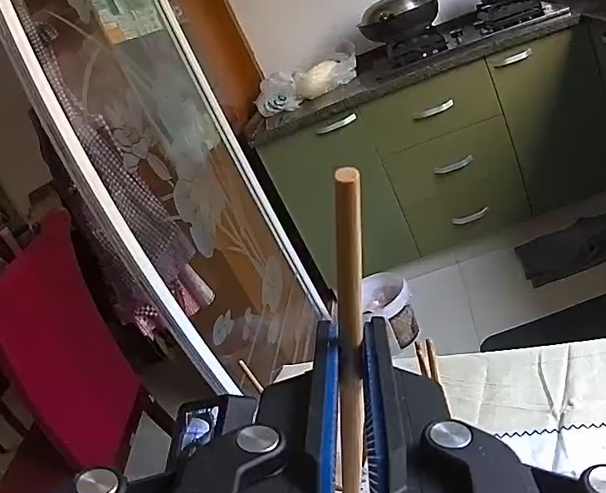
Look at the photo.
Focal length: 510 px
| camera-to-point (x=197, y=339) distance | 1.13 m |
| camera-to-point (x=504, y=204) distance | 1.83 m |
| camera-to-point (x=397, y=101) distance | 1.68 m |
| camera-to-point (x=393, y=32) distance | 1.75 m |
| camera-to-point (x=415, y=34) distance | 1.76 m |
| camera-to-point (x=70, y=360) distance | 1.17 m |
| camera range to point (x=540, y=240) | 1.81 m |
